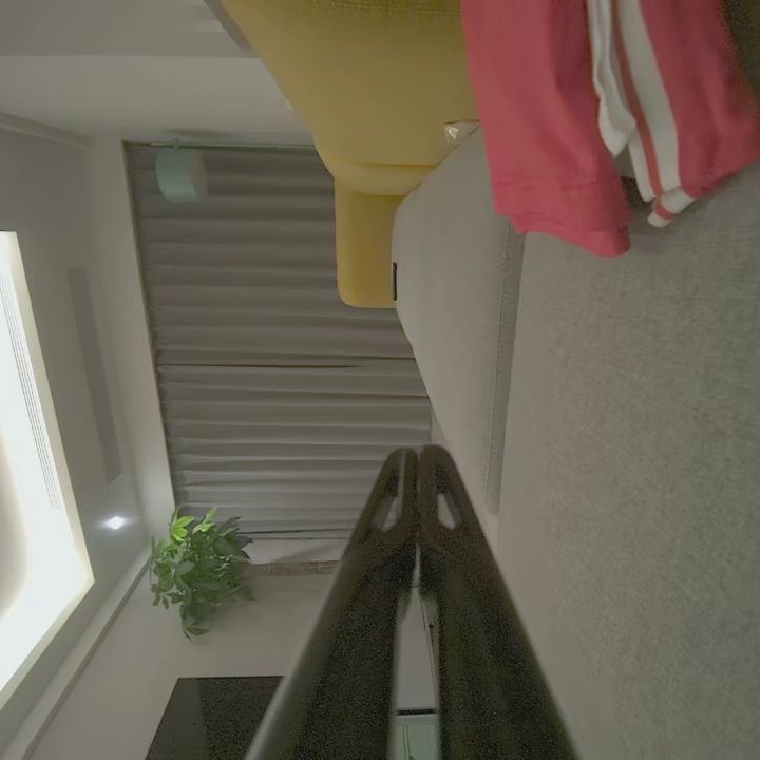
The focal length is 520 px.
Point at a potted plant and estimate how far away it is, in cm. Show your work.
Pixel: (197, 571)
Edge pixels: (199, 518), (202, 635)
Apparent size = √((202 − 199)² + (635 − 518)²) = 117 px
Actual size ≈ 77.3 cm
Distance = focal length × actual size / apparent size = 520 × 77.3 / 117 = 343.6 cm
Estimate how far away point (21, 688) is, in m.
2.770
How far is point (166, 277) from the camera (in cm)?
369.1
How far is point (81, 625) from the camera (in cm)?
334.1
